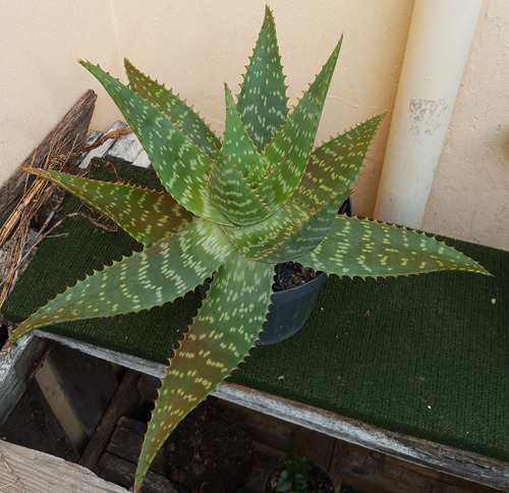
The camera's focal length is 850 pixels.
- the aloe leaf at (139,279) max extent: 24 centimetres
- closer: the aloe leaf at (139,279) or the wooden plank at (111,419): The aloe leaf
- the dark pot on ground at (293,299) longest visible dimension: 19 centimetres
